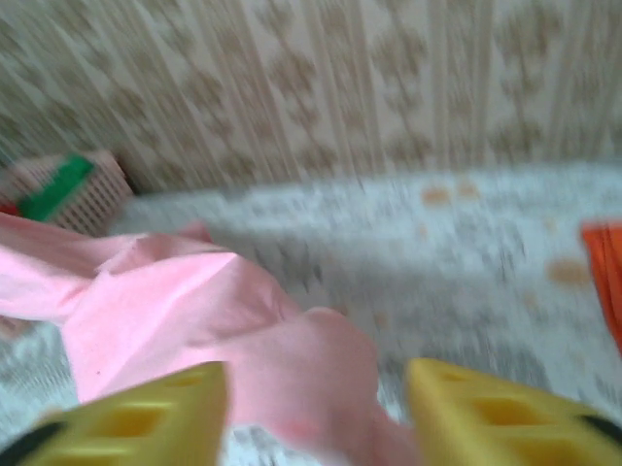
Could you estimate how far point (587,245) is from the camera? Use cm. 38
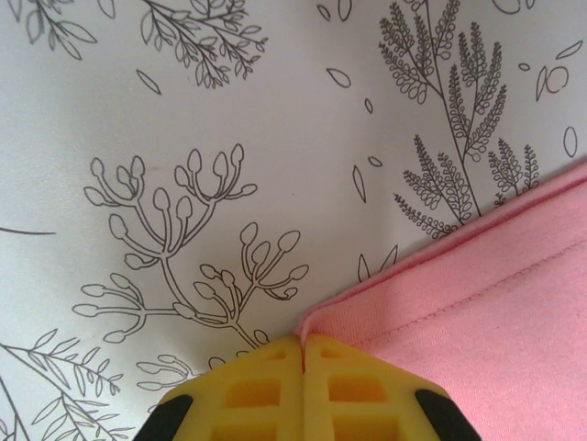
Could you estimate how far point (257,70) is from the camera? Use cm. 7
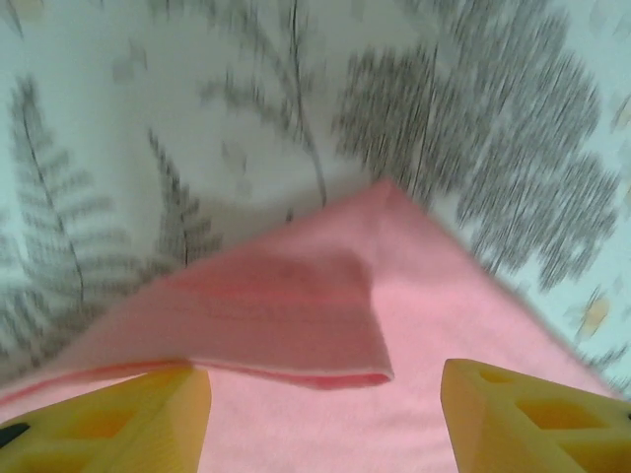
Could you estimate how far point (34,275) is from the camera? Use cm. 10
